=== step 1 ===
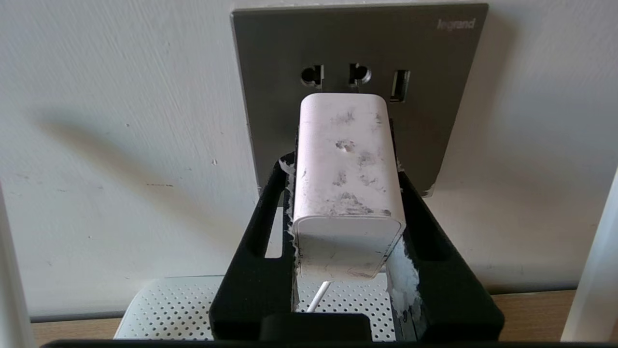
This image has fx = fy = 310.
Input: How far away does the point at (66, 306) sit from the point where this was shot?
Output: Somewhere near 22.1 cm.
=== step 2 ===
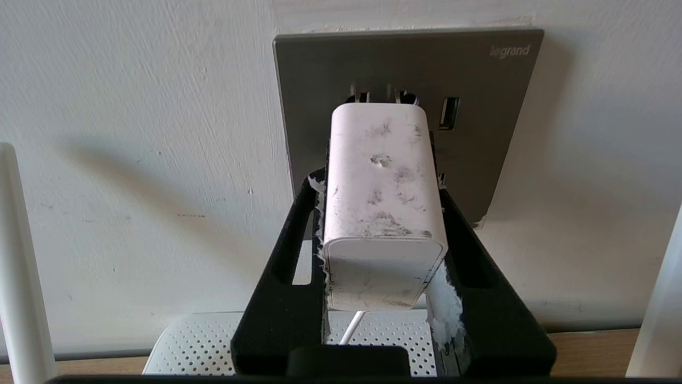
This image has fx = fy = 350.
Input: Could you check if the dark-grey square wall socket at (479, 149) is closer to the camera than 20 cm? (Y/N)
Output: Y
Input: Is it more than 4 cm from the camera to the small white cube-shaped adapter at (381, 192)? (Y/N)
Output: Y
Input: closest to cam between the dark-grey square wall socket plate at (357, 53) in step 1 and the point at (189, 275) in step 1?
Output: It looks like the dark-grey square wall socket plate at (357, 53) in step 1 is nearer.
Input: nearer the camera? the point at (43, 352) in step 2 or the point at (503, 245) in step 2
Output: The point at (43, 352) in step 2 is nearer the lens.
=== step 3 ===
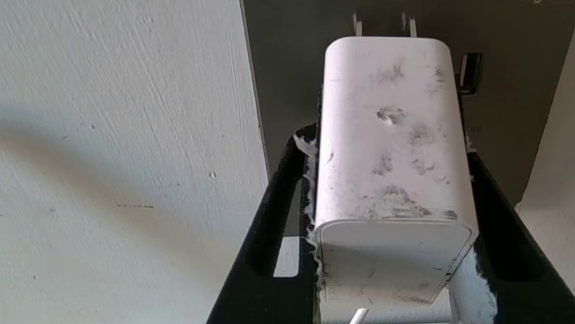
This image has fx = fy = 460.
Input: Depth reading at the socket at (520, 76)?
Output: Somewhere near 12.0 cm.
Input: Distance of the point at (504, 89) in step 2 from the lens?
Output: It's about 11.9 cm away.
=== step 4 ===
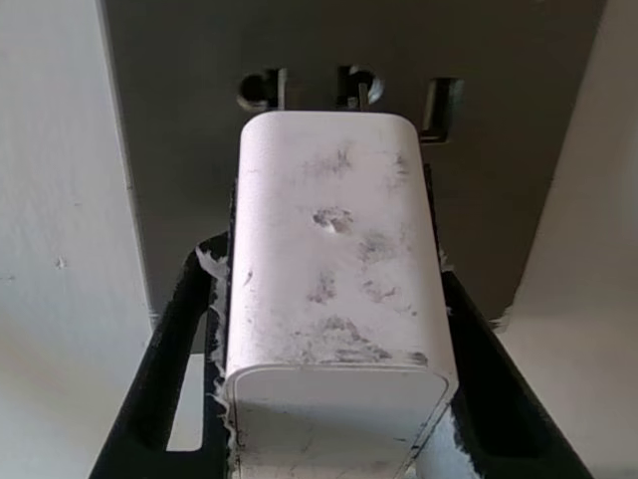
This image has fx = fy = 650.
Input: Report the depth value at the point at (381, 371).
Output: 8.3 cm.
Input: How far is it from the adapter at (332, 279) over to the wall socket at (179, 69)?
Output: roughly 5.0 cm
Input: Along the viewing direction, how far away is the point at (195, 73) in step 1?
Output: Somewhere near 12.3 cm.
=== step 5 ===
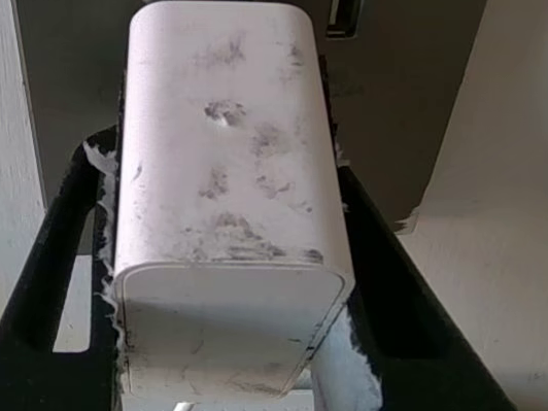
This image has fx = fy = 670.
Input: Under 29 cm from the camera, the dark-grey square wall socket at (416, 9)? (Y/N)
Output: Y
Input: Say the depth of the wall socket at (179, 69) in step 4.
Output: I'd estimate 11.4 cm.
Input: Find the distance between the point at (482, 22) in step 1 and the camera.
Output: Its depth is about 10.7 cm.
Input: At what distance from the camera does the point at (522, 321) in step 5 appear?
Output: It's 21.1 cm away.
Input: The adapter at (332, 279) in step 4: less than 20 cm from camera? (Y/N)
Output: Y
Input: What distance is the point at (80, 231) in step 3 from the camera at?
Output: Looks like 17.9 cm.
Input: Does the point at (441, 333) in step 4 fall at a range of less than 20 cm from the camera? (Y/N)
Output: Y
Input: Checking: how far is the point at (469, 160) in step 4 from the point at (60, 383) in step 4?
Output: ~11.8 cm
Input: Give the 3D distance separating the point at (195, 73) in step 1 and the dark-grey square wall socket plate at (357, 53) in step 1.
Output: Best guess: 6.2 cm.
